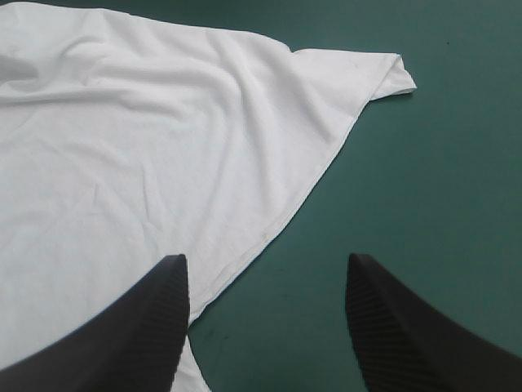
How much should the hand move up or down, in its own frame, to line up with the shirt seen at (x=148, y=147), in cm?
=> 4.4 cm down
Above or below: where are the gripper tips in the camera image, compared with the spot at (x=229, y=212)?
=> below
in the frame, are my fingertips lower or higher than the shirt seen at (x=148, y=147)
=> lower
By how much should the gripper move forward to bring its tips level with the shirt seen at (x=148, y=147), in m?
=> 0.291 m
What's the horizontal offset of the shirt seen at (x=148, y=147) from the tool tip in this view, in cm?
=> 11.7 cm left
